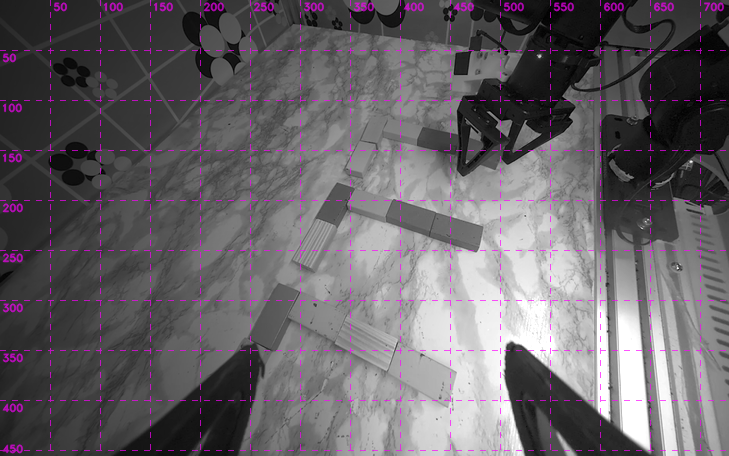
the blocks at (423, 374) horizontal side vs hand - right
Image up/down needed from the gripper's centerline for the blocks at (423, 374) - down
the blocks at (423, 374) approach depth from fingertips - 9 centimeters
